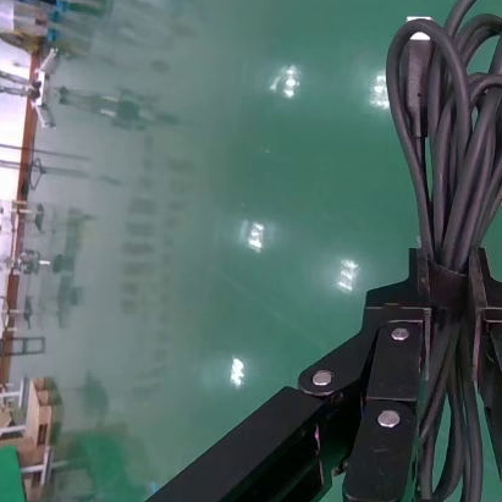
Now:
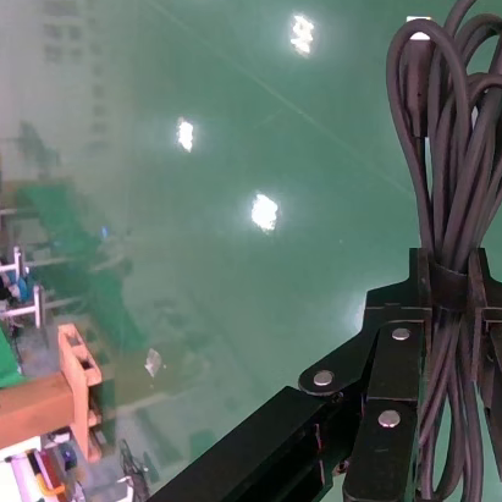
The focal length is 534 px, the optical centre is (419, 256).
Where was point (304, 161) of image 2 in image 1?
hidden
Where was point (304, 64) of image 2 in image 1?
hidden
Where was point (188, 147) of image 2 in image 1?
hidden
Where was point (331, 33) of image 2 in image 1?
hidden
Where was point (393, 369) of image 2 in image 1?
on the gripper
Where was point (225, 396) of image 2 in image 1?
out of view
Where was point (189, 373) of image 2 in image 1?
out of view
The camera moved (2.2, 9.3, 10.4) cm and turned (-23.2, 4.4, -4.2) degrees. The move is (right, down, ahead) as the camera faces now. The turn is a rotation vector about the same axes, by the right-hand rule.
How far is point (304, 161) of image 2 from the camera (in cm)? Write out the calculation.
Match in image 1: hidden, so can't triangulate
Depth ≈ 69.7 cm
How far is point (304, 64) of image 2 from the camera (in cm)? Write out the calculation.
Match in image 1: hidden, so can't triangulate
Depth ≈ 65.5 cm
